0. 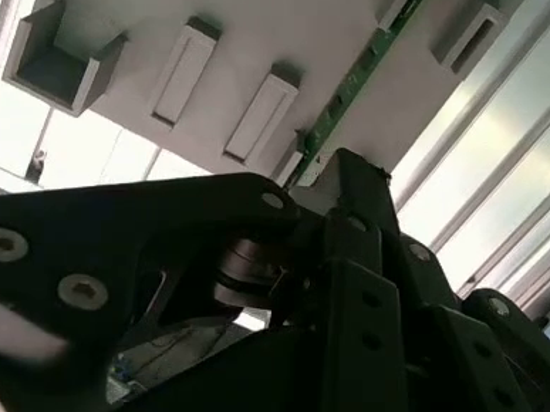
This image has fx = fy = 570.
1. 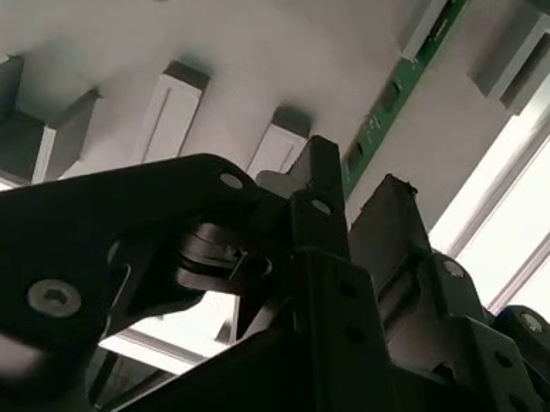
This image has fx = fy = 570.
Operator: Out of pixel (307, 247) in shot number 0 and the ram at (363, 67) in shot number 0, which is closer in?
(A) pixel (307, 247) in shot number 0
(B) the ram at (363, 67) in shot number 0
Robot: (A) pixel (307, 247) in shot number 0
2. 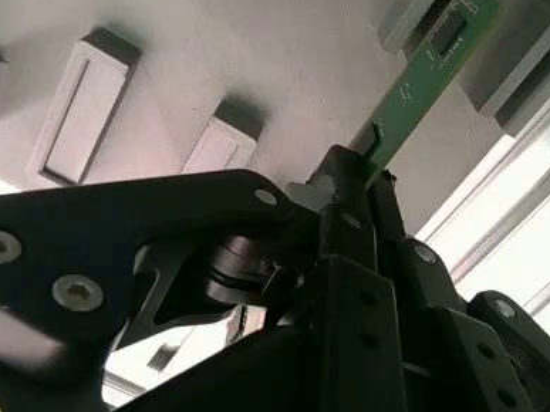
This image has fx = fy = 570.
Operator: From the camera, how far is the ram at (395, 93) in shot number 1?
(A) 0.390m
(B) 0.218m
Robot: (B) 0.218m
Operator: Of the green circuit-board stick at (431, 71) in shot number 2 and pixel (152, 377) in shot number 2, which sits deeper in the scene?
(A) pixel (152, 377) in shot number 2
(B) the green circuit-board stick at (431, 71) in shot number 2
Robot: (A) pixel (152, 377) in shot number 2
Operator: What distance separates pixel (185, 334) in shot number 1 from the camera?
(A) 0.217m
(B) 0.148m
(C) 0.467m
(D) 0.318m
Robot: (D) 0.318m
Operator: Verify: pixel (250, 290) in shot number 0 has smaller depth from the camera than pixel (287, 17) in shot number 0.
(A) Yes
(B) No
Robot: (A) Yes
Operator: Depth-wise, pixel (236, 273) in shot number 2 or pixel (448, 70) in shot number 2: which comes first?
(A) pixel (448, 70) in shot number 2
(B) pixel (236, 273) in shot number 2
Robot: (B) pixel (236, 273) in shot number 2
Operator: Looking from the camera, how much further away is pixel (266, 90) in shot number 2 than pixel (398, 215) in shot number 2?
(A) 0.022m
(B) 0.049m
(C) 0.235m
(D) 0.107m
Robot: (B) 0.049m
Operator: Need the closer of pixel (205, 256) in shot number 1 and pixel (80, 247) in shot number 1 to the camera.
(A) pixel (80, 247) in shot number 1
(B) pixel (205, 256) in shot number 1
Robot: (A) pixel (80, 247) in shot number 1
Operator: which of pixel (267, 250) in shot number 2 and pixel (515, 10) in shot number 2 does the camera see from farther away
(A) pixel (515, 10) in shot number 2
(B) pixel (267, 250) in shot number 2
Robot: (A) pixel (515, 10) in shot number 2
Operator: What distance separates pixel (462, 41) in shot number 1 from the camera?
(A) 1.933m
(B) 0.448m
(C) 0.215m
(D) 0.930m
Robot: (C) 0.215m
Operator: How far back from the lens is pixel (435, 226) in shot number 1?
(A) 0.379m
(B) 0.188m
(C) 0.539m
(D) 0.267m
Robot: (D) 0.267m
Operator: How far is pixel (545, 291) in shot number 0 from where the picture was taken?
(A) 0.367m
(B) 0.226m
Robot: (A) 0.367m
